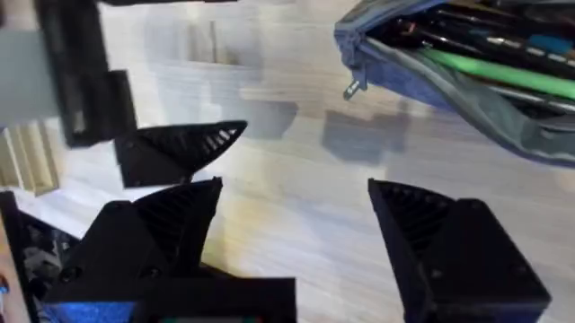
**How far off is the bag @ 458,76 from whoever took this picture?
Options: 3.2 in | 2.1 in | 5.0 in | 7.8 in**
7.8 in

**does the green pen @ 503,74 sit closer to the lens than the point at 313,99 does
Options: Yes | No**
Yes

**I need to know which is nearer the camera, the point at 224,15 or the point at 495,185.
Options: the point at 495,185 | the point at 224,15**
the point at 495,185

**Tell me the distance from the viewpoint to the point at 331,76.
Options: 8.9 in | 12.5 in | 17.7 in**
12.5 in

